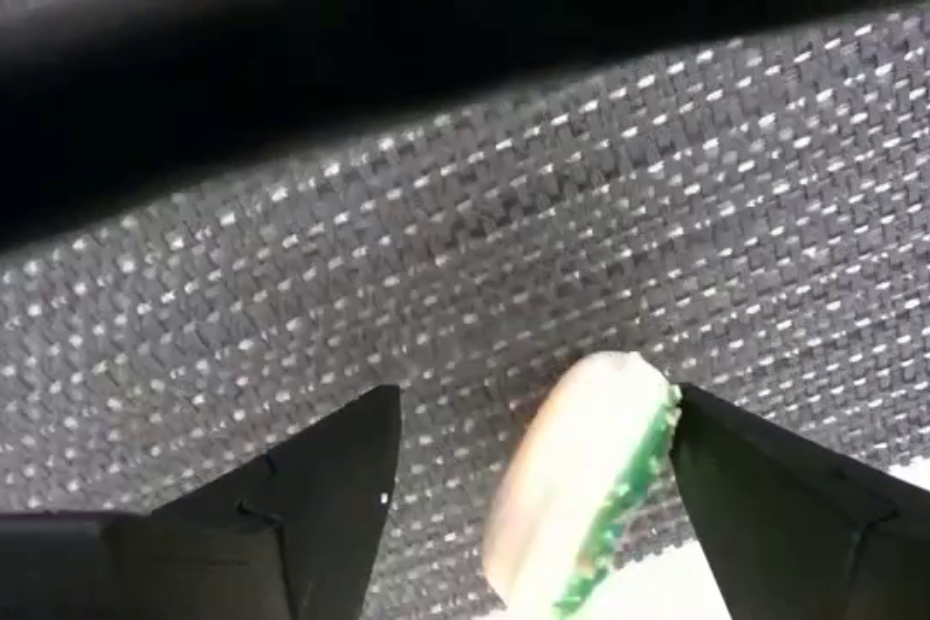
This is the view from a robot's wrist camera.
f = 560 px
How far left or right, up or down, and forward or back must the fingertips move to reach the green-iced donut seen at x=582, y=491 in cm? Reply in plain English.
To get to the green-iced donut seen at x=582, y=491: 0.7 cm to the right, 0.6 cm down and 1.7 cm back.
